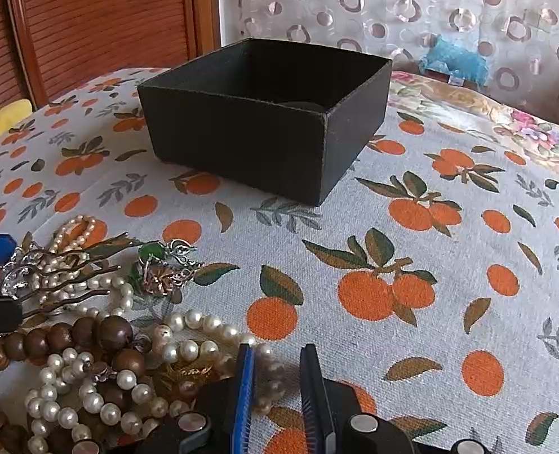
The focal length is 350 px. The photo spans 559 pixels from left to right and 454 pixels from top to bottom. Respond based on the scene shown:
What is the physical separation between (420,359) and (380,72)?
17.1 cm

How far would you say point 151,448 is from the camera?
0.203 ft

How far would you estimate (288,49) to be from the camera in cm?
26.0

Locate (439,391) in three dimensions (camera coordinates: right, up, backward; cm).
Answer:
(6.3, -6.2, -11.3)

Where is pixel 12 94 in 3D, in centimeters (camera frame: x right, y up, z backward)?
(-71.5, 39.0, -68.7)

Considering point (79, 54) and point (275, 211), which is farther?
point (79, 54)

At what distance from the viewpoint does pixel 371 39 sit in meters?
1.797

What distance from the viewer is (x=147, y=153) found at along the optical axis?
242 mm

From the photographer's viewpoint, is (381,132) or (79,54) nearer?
(381,132)

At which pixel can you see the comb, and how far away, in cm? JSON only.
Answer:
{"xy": [54, 274], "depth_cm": 15.1}

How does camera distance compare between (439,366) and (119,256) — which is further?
(119,256)

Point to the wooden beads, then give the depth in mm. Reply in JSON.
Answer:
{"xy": [54, 342], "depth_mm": 118}

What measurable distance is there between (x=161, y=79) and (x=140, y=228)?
4.09 inches

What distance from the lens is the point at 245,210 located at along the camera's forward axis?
190mm

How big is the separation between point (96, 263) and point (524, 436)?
8.56 inches

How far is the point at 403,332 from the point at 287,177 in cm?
9.9

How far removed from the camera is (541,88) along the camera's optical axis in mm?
1417

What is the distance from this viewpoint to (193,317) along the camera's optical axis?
13.0cm

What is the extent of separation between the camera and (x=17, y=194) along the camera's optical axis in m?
0.220
